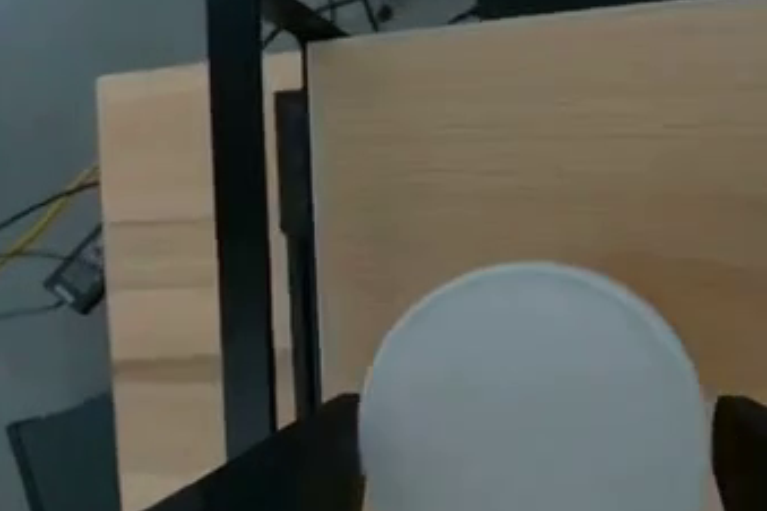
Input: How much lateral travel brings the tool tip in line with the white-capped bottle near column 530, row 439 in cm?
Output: 0.4 cm left, approximately.
